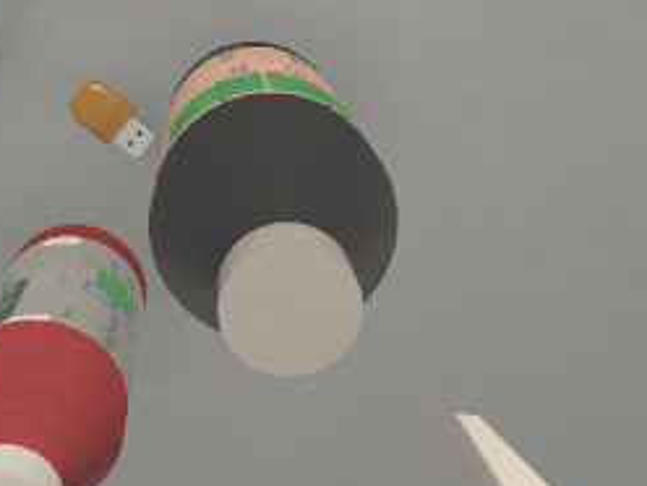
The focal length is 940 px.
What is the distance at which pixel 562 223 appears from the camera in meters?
0.387

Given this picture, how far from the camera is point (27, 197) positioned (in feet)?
1.172

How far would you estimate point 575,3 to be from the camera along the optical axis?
0.359 meters

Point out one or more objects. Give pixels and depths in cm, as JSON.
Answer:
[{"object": "bottle", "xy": [270, 189], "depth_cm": 21.4}, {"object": "USB stick", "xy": [110, 116], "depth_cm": 34.3}]

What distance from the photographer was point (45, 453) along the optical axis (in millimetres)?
242

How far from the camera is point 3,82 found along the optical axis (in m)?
0.342
